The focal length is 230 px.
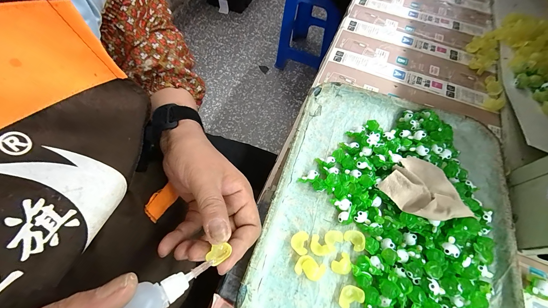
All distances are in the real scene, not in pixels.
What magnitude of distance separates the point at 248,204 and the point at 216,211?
0.138ft

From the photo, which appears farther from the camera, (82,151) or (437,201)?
(437,201)

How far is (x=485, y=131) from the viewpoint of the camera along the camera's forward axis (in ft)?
1.07

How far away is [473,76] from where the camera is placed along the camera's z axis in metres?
0.41

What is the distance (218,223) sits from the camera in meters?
0.20

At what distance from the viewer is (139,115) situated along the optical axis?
216mm

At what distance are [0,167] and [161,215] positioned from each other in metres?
0.14

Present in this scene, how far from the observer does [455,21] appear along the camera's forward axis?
0.49m

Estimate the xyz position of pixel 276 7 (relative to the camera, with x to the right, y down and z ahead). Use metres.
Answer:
(0.018, -1.186, 1.888)

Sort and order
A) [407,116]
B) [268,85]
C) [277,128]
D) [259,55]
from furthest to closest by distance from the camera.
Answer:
1. [259,55]
2. [268,85]
3. [277,128]
4. [407,116]

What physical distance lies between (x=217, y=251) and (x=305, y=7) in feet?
5.61

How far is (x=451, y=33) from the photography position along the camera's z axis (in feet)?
1.54

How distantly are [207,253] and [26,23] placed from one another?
0.661 feet

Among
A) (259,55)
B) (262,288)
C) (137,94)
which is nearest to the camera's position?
(137,94)

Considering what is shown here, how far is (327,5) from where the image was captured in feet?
3.70

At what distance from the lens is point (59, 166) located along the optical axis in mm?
172

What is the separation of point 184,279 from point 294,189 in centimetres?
15.5

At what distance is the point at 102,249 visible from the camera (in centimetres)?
22.3

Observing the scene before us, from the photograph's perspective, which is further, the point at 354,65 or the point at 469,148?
the point at 354,65

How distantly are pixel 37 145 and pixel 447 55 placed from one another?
23.12 inches

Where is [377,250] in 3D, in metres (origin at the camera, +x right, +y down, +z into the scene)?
(0.111, 0.103, 0.250)

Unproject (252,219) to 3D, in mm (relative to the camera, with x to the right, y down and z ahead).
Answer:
(-21, 65, 229)
